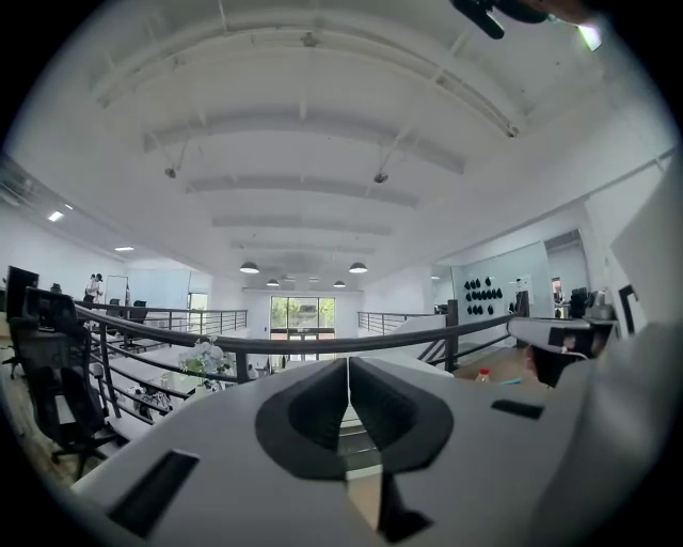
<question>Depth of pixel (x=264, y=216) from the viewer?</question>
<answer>12.6ft</answer>
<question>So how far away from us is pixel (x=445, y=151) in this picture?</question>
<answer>6.6ft</answer>
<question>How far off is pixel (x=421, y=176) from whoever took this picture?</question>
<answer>8.8ft</answer>
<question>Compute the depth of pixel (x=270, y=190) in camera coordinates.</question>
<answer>9.9ft</answer>
